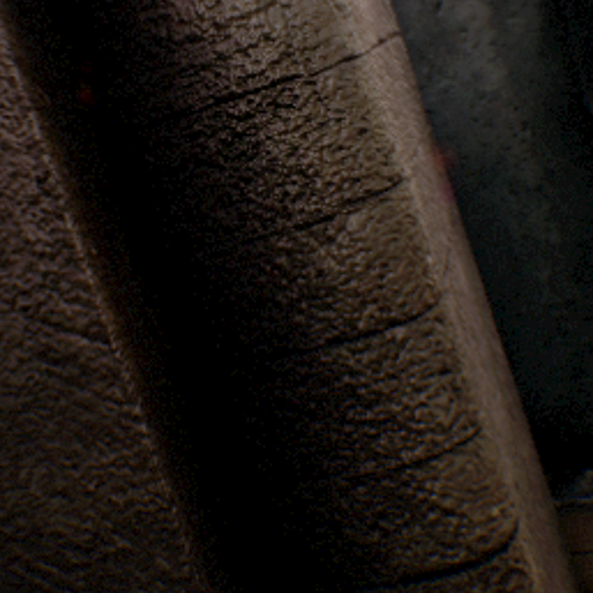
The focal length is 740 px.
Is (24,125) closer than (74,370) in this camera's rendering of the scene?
Yes

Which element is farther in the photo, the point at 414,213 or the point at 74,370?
the point at 414,213

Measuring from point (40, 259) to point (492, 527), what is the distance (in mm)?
1617

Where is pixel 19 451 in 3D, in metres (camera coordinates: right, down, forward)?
(-0.83, 0.43, 2.30)

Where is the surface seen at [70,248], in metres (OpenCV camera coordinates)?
(-0.62, -0.14, 1.99)

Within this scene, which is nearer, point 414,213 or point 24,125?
point 24,125

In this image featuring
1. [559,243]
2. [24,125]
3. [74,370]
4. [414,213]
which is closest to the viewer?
[24,125]

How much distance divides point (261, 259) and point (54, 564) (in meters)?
1.10

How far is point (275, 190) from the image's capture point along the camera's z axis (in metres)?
2.20

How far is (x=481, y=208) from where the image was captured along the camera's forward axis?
4409mm

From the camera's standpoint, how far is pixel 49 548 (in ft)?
7.88

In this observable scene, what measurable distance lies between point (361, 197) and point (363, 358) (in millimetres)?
492

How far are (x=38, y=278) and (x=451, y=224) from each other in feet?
5.48

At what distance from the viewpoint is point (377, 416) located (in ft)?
7.93

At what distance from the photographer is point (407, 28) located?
4.10 m

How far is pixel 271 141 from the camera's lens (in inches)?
84.4

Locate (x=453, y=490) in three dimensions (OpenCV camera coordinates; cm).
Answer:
(47, 55, 251)

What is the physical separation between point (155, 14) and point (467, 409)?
5.09 feet

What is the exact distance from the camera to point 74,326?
2.08 meters

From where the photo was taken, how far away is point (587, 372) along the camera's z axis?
4668mm

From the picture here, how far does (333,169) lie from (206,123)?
1.33 feet

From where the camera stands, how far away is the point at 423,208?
2.50m

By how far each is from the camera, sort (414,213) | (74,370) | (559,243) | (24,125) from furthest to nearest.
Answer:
1. (559,243)
2. (414,213)
3. (74,370)
4. (24,125)
